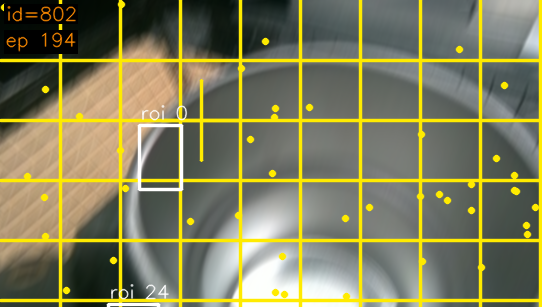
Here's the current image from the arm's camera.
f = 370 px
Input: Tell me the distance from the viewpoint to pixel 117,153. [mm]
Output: Somewhere near 417 mm.
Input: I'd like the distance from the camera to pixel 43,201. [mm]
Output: 381 mm, roughly.
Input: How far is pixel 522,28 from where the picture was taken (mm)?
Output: Roughly 1385 mm from the viewpoint.
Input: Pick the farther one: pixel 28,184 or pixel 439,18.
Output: The more distant is pixel 439,18.
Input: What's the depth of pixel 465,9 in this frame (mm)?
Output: 1454 mm from the camera.
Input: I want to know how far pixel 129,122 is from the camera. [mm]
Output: 451 mm.
